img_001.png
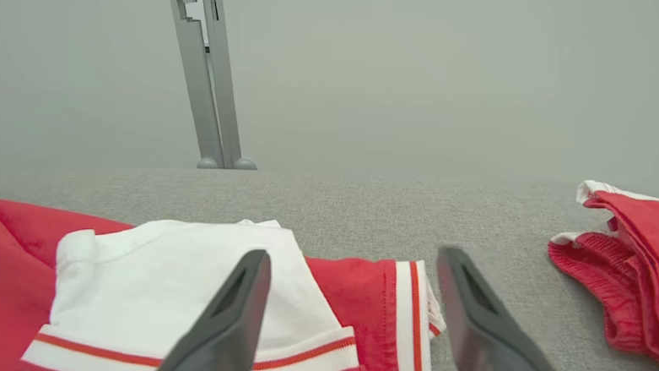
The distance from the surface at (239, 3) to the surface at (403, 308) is 59 cm.
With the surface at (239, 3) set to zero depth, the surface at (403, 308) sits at -46 cm.
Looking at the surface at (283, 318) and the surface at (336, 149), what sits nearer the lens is the surface at (283, 318).
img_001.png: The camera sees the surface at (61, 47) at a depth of 69 cm.
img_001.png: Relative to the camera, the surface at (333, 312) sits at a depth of 19 cm.
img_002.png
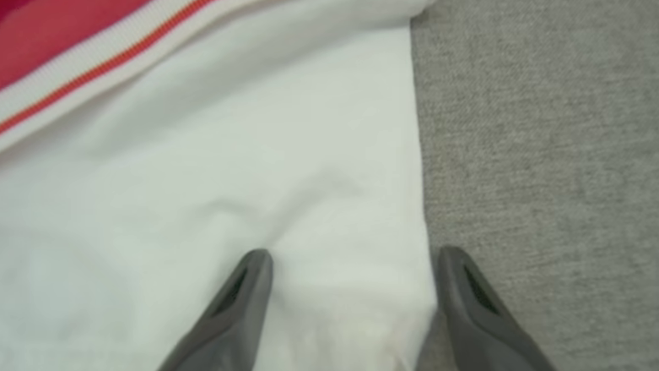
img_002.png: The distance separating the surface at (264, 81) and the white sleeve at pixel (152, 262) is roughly 6 cm.
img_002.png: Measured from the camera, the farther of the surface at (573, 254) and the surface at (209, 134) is the surface at (209, 134).
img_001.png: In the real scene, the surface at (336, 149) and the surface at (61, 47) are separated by 48 cm, point to point.
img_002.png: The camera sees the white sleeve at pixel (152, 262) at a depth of 10 cm.
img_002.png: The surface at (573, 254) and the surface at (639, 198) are 2 cm apart.
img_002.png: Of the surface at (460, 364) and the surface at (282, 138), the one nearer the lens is the surface at (460, 364).
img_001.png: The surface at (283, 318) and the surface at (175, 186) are 25 cm apart.
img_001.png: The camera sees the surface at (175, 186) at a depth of 39 cm.
